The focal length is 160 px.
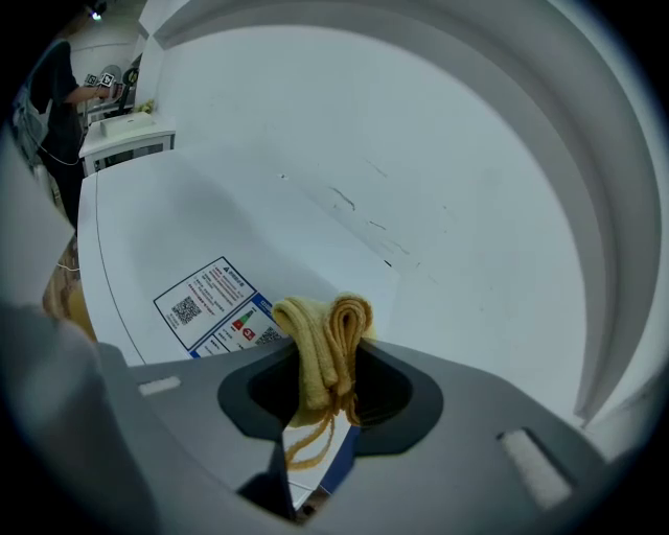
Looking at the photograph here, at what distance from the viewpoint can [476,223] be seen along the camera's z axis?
0.829 feet

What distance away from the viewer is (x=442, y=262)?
0.32 meters

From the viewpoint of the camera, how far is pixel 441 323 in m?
0.40

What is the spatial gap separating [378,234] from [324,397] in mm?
341

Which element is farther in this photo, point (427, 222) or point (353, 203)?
point (353, 203)

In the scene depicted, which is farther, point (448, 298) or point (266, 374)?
point (448, 298)

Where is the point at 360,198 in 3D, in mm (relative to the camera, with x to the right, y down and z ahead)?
(60, -153, 342)

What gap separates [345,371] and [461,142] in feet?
1.27

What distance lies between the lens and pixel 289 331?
9.6cm

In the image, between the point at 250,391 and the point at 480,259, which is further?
the point at 480,259

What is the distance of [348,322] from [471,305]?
428 mm

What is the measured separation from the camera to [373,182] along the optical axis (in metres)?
0.31

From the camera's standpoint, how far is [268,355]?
0.241 feet

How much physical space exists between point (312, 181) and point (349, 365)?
0.40 meters

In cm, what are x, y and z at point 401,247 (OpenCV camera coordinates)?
(16.1, -4.1, 35.3)

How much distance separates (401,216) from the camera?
1.054 feet

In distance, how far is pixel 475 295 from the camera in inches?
12.36

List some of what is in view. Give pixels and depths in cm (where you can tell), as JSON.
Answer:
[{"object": "sticker", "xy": [214, 304]}, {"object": "yellow cloth", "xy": [326, 335], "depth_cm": 9.3}]
